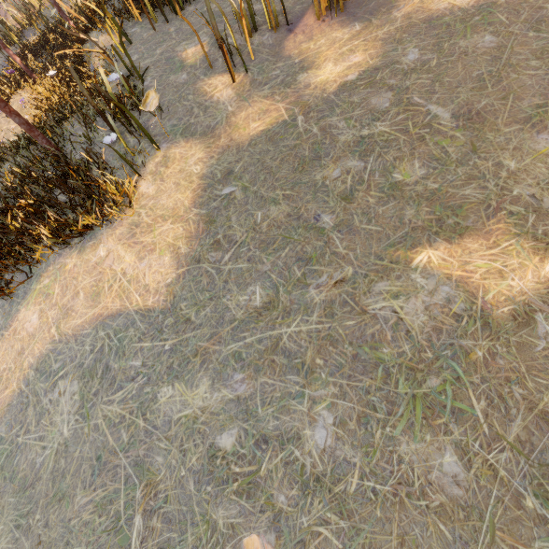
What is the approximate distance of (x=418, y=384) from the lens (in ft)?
7.59

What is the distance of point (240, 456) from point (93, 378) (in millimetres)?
2010

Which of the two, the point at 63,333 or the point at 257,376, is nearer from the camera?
the point at 257,376

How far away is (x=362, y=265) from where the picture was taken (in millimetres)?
2944

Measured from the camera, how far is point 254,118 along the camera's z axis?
470 cm

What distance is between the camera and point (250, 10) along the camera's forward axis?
18.6 ft

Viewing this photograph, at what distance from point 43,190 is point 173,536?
208 inches

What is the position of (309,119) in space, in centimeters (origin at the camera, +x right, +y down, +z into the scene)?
(50, -221, 430)

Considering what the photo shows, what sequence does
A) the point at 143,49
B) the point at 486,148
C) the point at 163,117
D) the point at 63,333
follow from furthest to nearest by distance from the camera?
1. the point at 143,49
2. the point at 163,117
3. the point at 63,333
4. the point at 486,148

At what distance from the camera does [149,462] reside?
2739 millimetres

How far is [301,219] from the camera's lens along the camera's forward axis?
11.4 ft

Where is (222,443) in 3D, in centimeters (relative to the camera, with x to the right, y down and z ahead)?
(-45, 148, 259)

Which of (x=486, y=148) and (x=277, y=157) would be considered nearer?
(x=486, y=148)

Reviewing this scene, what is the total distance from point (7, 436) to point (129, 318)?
1.93 metres

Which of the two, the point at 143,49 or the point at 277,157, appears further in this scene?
the point at 143,49

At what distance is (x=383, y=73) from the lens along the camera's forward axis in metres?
4.28

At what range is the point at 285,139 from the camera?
4.25m

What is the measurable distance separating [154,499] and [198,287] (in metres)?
2.03

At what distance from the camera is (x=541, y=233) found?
255 centimetres

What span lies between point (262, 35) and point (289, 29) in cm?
54

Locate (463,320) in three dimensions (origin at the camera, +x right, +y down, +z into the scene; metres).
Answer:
(1.55, 0.38, 2.42)

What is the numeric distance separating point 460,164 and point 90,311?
4.67 m

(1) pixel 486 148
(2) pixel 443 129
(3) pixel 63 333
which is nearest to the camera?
(1) pixel 486 148
